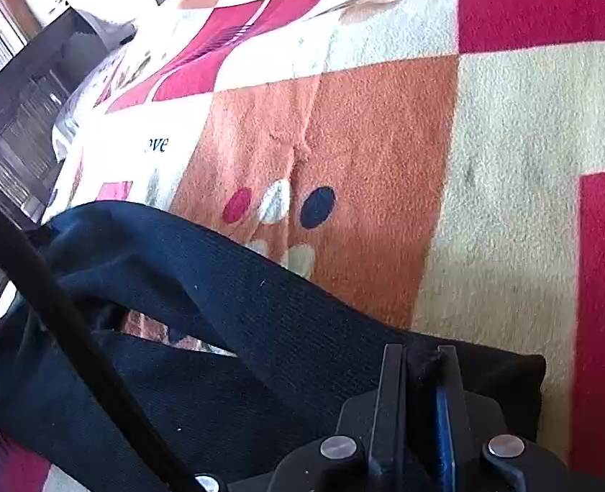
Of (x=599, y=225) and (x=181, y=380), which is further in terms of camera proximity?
(x=181, y=380)

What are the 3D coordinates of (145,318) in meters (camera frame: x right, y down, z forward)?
(-0.120, 0.053, 0.318)

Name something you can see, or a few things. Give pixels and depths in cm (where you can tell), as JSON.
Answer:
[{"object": "pants", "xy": [263, 311]}, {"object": "black cable", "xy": [11, 254]}, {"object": "blanket", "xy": [549, 132], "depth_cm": 21.6}]

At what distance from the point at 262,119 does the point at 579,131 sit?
0.820ft

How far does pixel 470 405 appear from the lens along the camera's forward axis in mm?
91

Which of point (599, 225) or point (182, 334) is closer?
point (599, 225)

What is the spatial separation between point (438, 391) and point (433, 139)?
196mm

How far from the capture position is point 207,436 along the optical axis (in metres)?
0.225

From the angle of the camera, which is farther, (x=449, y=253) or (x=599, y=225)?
(x=449, y=253)

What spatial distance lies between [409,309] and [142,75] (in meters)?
0.718

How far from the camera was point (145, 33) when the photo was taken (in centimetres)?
81.8

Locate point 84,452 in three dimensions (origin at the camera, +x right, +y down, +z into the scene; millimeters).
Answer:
(-157, 136, 254)

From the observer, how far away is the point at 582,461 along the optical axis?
131 mm

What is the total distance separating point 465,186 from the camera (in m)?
0.235

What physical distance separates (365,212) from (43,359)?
0.300 metres

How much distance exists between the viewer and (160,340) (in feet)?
1.000

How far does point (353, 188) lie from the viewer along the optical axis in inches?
11.13

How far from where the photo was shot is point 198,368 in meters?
0.259
